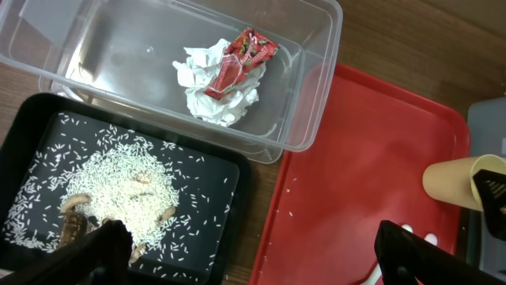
Would you say the red wrapper at pixel column 241, row 58 is left or right of the gripper?
Answer:
left
From where this photo was taken, how far away is the red wrapper at pixel column 241, row 58? I need it in millimetres.
Answer:
338 millimetres
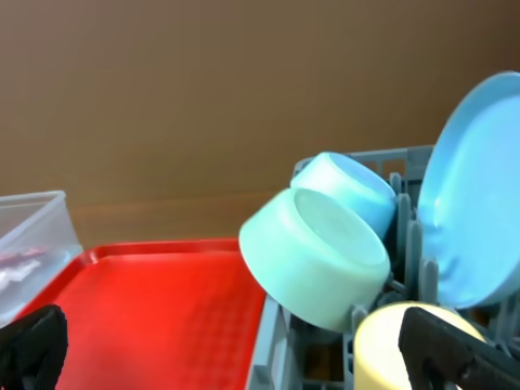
Would you say the bowls at pixel column 322, row 260 is left or right of the gripper?
Answer:
right
From where this photo was taken, how far away is the bowls at pixel column 322, row 260? I need it in millimetres.
Answer:
223 millimetres
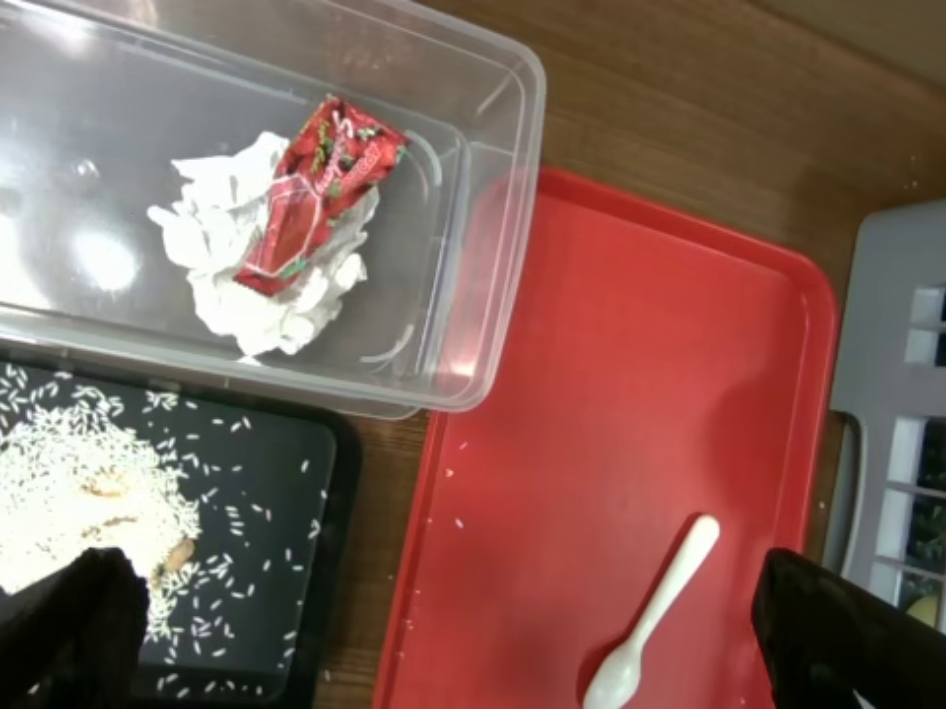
Would you say the spoon at pixel column 655, row 615 is left or right of the gripper?
Answer:
right
From where this photo was taken, how far away is the spoon at pixel column 655, row 615? I need it in millimetres.
Answer:
435 millimetres
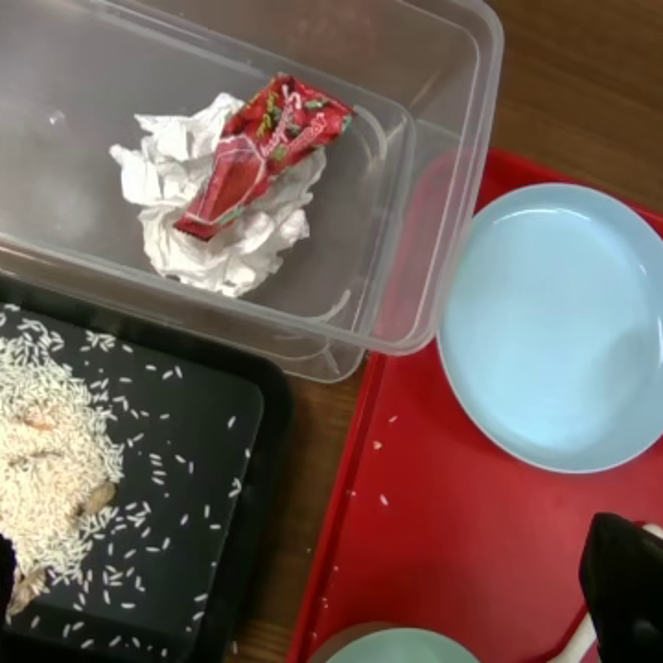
Would you say the black tray at pixel column 214, row 498 is left or right of the gripper?
Answer:
left
From where this photo was taken, how far away is the black tray at pixel column 214, row 498? I need it in millimetres.
Answer:
337 millimetres
